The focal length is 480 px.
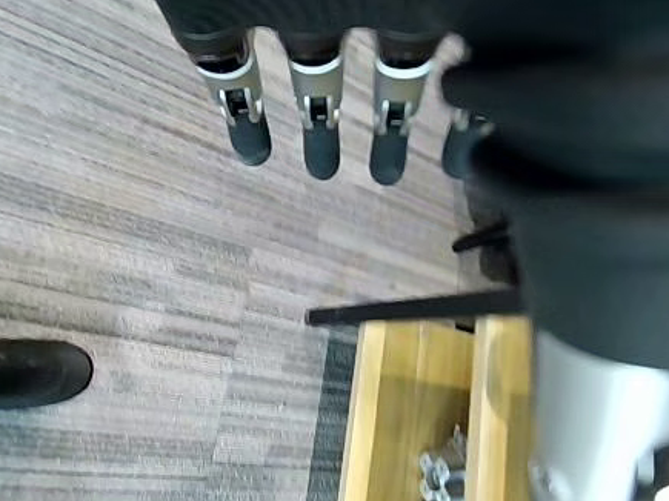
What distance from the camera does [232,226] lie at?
621mm

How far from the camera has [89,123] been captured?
1.853 ft

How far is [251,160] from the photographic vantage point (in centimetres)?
19.8

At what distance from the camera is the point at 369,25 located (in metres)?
0.08

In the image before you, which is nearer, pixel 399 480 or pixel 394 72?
pixel 394 72

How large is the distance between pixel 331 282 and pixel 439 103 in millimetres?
391

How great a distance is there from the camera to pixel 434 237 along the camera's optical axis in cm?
78.3

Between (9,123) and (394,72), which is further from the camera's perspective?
(9,123)

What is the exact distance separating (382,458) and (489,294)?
0.28m

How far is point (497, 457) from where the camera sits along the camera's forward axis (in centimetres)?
39.0

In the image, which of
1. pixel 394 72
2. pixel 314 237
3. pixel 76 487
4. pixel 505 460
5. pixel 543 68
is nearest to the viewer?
pixel 543 68

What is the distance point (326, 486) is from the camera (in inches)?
24.76

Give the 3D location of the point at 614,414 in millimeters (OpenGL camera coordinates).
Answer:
(35, -21, -56)

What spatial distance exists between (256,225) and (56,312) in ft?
0.76

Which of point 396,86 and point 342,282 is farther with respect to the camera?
point 342,282

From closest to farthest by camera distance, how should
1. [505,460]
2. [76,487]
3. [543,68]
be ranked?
[543,68] < [505,460] < [76,487]

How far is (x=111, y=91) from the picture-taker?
0.58 metres

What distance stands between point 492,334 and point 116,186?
0.43 meters

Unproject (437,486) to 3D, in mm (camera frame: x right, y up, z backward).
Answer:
(115, -264, -526)

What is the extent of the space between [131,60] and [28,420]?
15.84 inches

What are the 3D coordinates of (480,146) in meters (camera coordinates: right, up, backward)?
(0.020, 0.014, -0.064)

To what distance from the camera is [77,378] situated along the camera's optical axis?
50.7cm

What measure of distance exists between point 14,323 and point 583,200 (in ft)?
1.88
